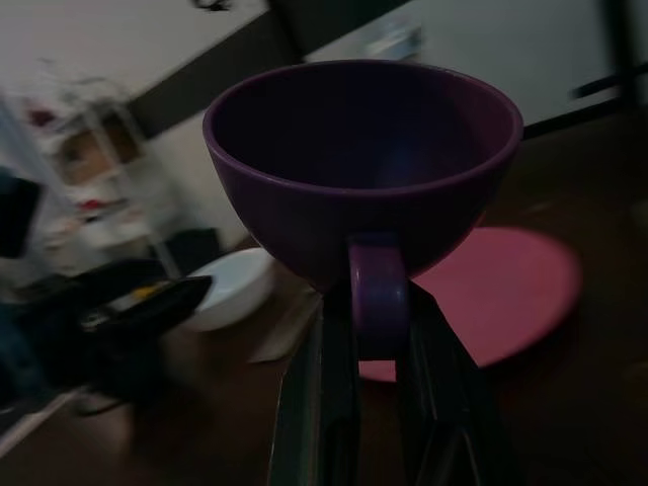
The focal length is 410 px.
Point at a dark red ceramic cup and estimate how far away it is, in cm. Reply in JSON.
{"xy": [358, 167], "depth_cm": 17.1}
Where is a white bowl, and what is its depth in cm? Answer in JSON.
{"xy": [246, 294], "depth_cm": 48.0}
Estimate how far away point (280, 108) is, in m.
0.152
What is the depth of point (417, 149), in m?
0.161
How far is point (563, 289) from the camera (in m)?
0.277
